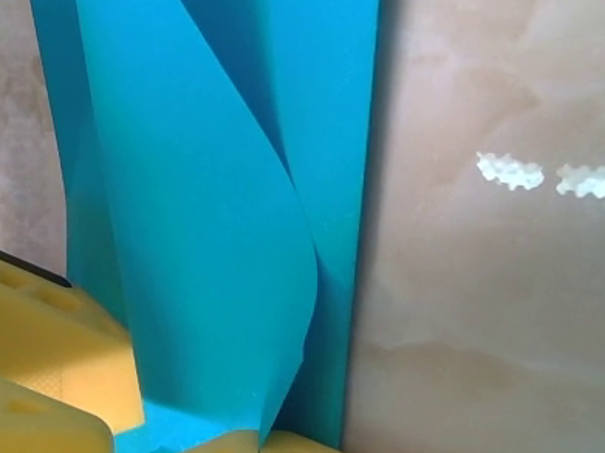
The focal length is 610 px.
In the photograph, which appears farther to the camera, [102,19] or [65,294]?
[65,294]

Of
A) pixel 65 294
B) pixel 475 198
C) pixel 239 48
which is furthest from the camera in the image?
pixel 65 294

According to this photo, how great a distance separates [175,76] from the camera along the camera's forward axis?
0.310ft

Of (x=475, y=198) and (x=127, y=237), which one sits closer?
(x=475, y=198)

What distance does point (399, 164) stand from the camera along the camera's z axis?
8.0 cm

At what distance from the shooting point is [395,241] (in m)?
0.081

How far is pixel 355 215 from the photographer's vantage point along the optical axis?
83 millimetres

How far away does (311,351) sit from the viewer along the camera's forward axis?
9.0 centimetres

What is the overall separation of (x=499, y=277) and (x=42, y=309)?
88mm

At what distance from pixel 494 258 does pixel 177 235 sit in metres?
0.051

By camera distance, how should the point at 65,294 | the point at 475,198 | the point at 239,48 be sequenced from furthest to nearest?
1. the point at 65,294
2. the point at 239,48
3. the point at 475,198

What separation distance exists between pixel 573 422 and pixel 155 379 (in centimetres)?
7.1

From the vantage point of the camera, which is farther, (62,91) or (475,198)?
(62,91)

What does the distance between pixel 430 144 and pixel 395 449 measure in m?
0.041

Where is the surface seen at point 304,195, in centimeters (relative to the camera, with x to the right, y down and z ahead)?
(0.0, -0.4, 8.7)

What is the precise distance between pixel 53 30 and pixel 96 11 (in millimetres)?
36

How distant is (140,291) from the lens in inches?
4.28

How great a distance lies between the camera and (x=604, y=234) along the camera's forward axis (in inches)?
2.52

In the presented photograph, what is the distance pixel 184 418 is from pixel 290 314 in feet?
0.112

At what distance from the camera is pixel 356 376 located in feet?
0.286

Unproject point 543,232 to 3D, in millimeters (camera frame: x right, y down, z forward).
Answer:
(26, 1, 68)

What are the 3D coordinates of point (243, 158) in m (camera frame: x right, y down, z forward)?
(-0.009, -0.010, 0.090)

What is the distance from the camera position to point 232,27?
0.312 feet
